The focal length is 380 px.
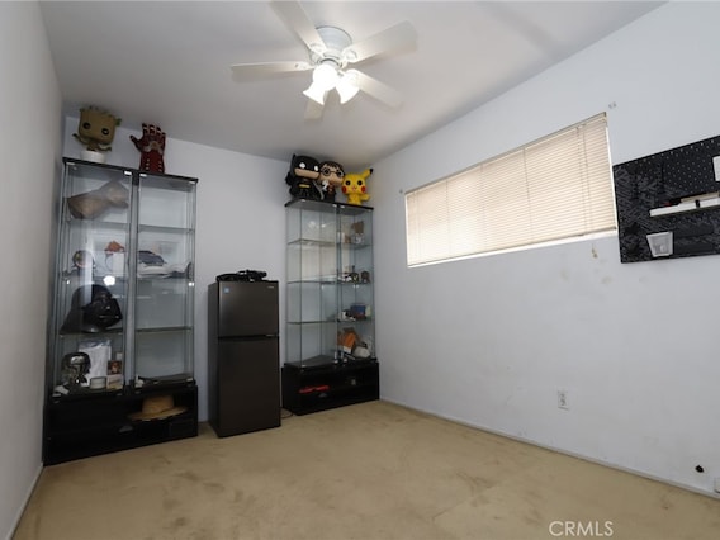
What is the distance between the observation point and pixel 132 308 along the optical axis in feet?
10.7

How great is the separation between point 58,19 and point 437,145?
2.78m

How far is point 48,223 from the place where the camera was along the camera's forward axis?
2616 millimetres

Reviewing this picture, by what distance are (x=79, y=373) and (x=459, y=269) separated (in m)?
3.02

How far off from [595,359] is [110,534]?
272 cm

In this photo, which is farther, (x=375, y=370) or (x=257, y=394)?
(x=375, y=370)

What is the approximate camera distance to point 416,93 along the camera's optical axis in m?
2.95

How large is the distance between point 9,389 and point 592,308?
3.08 meters

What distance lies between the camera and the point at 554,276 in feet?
8.49

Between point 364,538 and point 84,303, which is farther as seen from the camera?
point 84,303

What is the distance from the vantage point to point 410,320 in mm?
3832

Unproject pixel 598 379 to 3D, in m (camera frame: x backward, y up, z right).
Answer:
(-2.32, -0.68, 1.48)

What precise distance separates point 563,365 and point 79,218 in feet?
12.1

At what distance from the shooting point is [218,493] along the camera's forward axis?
213 cm

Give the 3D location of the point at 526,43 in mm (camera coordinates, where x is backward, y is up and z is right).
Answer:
(-2398, 1438, 1063)

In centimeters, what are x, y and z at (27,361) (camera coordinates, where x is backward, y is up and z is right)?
(-209, -48, -174)

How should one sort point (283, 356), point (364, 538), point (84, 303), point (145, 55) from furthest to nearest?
point (283, 356) → point (84, 303) → point (145, 55) → point (364, 538)

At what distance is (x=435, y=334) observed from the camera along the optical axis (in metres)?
3.53

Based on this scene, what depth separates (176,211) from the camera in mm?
3576

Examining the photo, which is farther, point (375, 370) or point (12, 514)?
point (375, 370)

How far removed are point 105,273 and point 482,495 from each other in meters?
3.07

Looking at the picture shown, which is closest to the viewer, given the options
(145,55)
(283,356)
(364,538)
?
(364,538)

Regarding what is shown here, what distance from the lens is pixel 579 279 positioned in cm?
244
